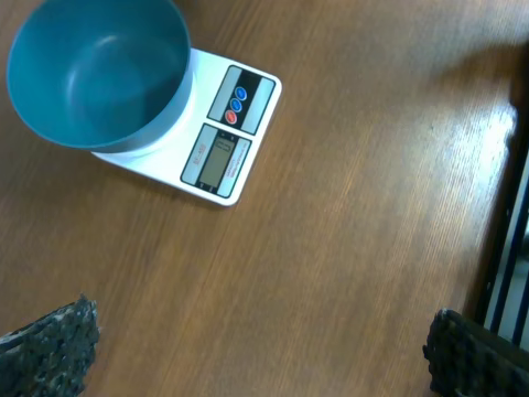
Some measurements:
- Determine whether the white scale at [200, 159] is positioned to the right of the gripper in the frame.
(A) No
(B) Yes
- (A)
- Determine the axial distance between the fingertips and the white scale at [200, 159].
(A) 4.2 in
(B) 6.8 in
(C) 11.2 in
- (C)
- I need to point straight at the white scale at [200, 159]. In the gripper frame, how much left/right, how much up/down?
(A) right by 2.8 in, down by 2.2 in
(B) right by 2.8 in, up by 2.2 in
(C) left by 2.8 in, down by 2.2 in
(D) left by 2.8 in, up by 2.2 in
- (C)
